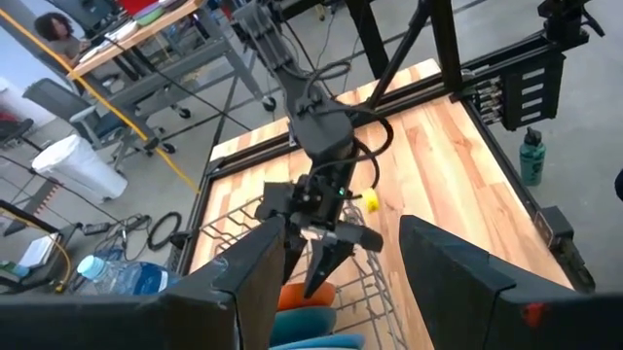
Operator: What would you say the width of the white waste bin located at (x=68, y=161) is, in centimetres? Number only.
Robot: 35.6
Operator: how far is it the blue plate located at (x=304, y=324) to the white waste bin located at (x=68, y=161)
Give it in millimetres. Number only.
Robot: 2648
